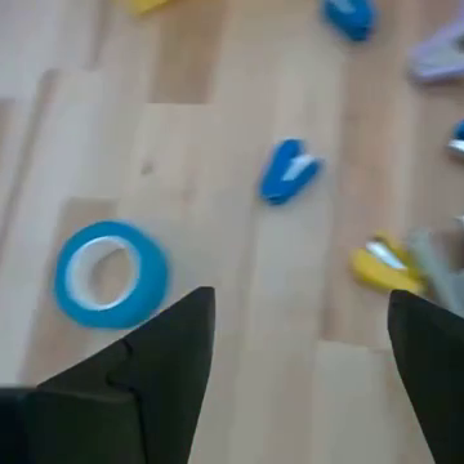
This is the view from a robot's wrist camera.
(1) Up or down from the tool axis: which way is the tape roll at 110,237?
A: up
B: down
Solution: B
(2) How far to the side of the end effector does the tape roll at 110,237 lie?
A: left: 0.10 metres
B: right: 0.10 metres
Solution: A
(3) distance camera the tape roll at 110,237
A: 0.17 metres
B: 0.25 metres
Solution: B
